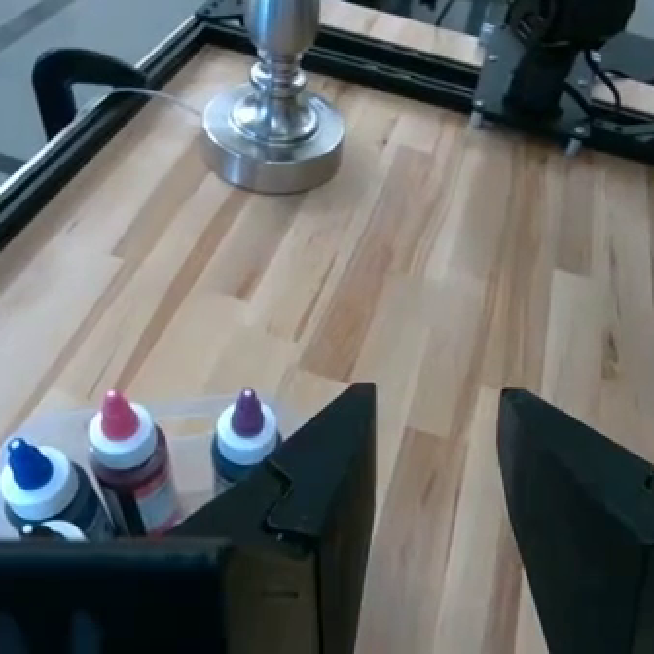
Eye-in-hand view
Input: What side-to-side motion aligns the claw with the purple-topped bottle located at (246, 431)? No need to be exact.
Output: left by 3 inches
Input: Relative to the gripper, how far over to the left or right is the red-liquid bottle located at (129, 460)? No need to be exact.
Output: left by 5 inches
Input: Is the gripper going to be short of the red-liquid bottle located at (129, 460) even after moving 2.7 inches in the direction it points? Reply YES or NO.
Output: YES
Input: the depth at the purple-topped bottle located at (246, 431)? No need to be exact.
Output: ~11 inches
Input: by how far is the red-liquid bottle located at (129, 460) above or below the gripper axis in the wrist cam image
No need to be exact.
Output: down by 4 inches
